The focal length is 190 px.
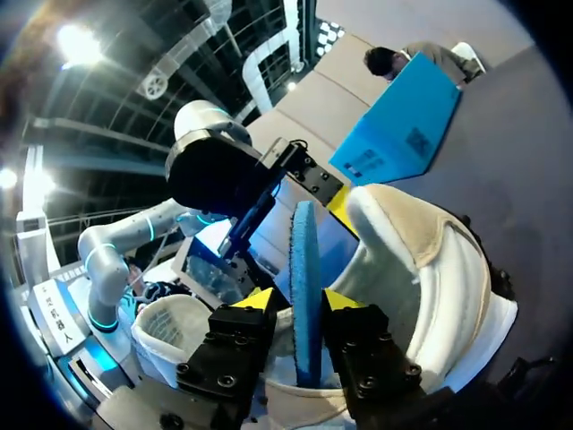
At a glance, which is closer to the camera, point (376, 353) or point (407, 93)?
point (376, 353)

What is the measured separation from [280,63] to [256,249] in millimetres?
5169

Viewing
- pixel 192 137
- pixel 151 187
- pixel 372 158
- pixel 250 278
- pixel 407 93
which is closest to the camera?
pixel 192 137

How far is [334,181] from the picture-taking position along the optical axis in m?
0.125

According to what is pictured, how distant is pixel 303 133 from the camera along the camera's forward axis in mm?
2030

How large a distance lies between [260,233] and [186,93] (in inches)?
151.69

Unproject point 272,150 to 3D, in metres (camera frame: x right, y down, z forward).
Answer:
(-0.023, -0.059, 0.152)

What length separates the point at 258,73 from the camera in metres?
3.787

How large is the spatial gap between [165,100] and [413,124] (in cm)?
469.5

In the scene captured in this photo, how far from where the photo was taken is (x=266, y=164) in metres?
0.154

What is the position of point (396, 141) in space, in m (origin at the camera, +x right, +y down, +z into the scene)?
(0.158, -0.129, 0.259)

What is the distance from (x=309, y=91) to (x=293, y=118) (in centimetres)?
45.3

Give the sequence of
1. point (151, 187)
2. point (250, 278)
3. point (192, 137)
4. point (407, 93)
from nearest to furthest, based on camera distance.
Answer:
point (192, 137) → point (250, 278) → point (407, 93) → point (151, 187)

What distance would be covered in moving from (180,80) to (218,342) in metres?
4.755

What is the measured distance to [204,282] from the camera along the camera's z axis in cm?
233.0

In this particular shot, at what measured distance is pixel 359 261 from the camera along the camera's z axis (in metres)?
0.107

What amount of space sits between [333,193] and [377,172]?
13.43 inches

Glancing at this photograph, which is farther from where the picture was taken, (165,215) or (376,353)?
(165,215)

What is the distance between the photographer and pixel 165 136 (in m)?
3.465

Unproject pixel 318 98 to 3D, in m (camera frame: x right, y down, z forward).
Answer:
(0.237, -1.531, 2.000)

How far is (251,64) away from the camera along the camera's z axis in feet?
11.217

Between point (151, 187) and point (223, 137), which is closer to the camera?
point (223, 137)

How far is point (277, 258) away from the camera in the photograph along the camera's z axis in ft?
7.298
